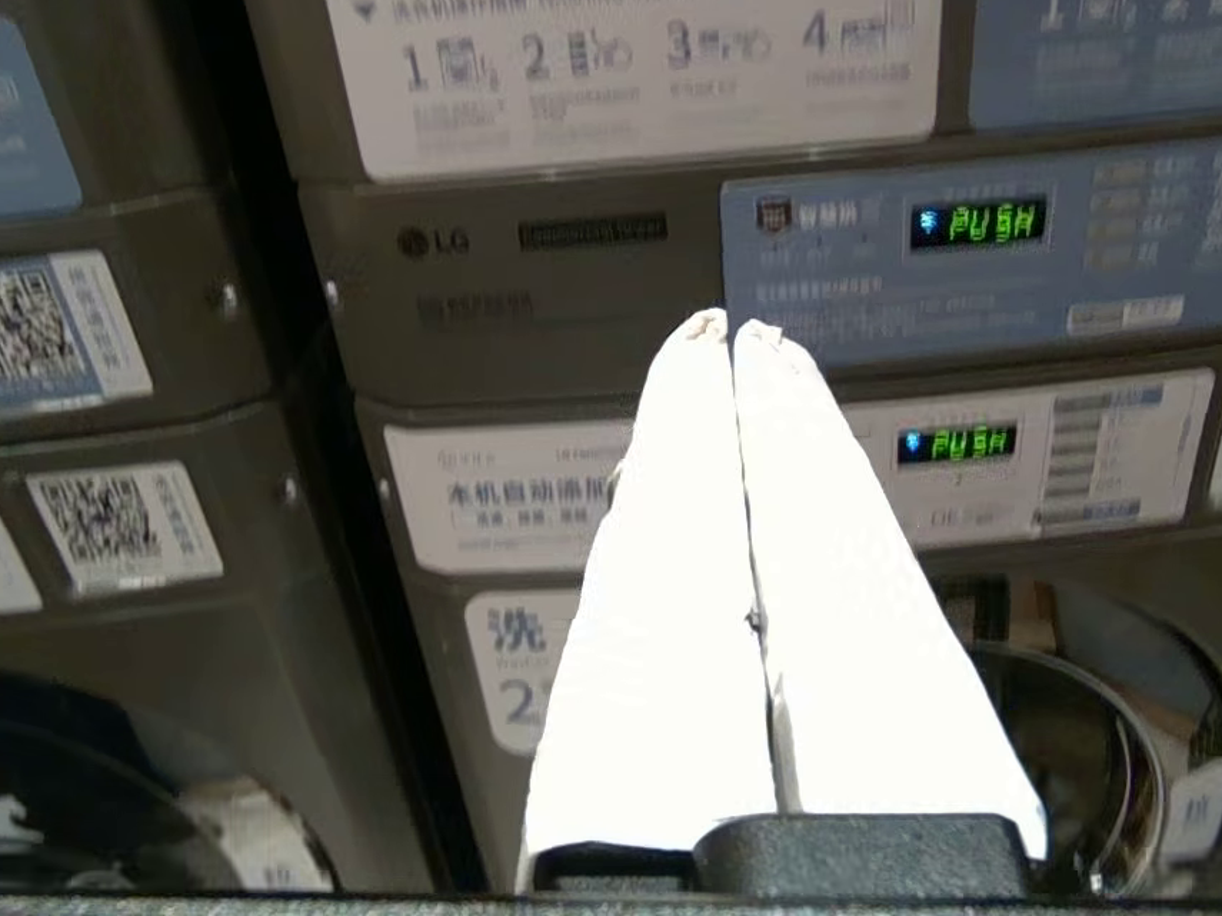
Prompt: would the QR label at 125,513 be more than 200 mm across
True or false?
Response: False

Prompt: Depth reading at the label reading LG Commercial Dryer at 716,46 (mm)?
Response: 441 mm

